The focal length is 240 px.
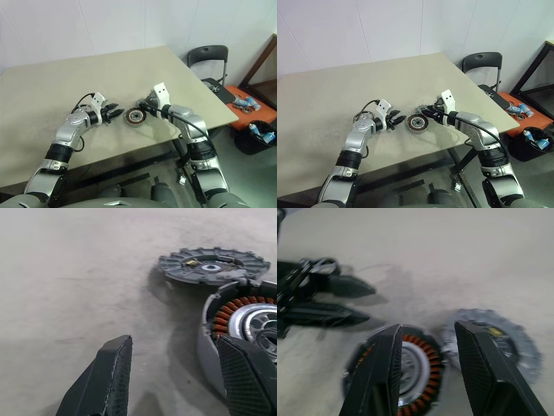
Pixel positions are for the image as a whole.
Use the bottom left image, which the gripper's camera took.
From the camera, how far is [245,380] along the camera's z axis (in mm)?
73

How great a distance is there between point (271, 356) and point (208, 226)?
21.4cm

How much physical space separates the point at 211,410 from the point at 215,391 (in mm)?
12

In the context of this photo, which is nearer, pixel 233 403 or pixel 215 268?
pixel 233 403

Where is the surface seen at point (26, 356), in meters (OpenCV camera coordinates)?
(-0.067, 0.027, 0.145)

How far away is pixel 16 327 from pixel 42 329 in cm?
1.7

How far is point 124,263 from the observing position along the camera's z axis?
0.22 m

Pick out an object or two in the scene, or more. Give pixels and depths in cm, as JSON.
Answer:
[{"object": "spoked rotor", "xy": [213, 267], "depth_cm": 20.2}]

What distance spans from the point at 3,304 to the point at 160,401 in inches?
5.25

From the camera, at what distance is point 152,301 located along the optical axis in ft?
0.61

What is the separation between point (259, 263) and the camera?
0.19 m

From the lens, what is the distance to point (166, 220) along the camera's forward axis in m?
0.30

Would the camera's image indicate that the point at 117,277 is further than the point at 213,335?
Yes

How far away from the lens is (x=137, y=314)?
0.17 meters

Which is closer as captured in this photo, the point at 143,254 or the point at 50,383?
the point at 50,383

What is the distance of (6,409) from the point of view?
0.12 m

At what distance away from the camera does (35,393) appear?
0.13 meters

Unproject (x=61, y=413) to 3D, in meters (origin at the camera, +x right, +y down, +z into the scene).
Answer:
(-0.021, 0.027, 0.063)
